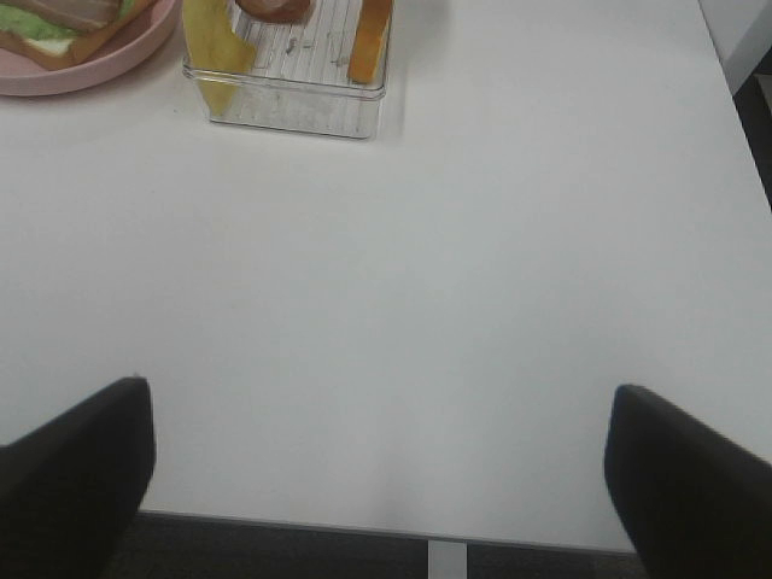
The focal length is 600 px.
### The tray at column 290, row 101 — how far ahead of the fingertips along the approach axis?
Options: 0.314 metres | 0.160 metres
0.314 metres

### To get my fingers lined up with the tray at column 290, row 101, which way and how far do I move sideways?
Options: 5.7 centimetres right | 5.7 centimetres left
5.7 centimetres left

